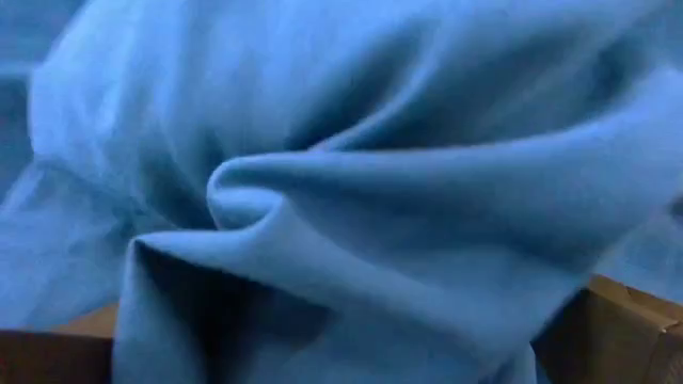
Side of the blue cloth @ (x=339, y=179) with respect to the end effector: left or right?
Left.

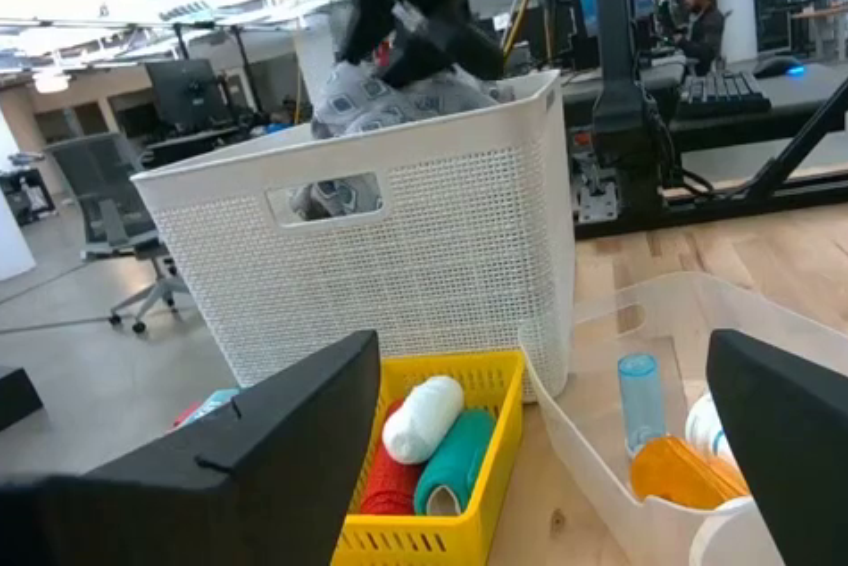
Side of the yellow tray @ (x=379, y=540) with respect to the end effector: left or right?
Left.

